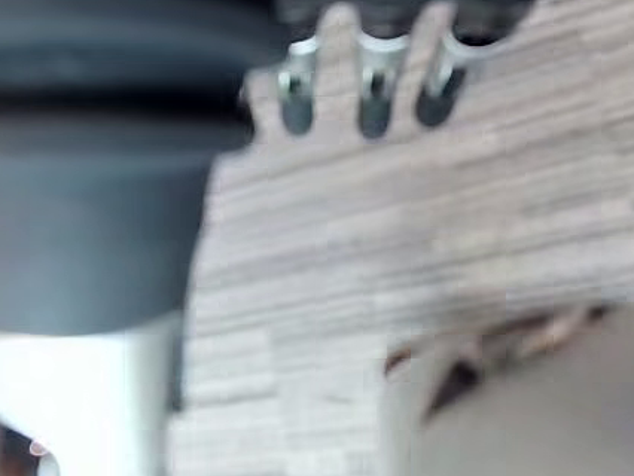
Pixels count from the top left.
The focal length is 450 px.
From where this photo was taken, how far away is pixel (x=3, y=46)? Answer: Looks like 0.06 meters.
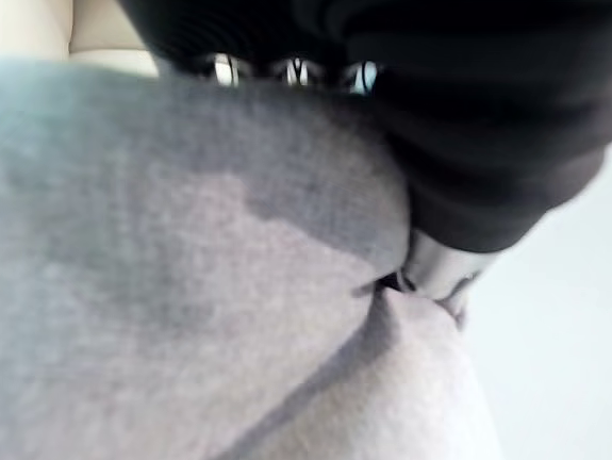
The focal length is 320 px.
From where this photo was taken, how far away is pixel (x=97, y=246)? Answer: Looks like 0.06 meters.
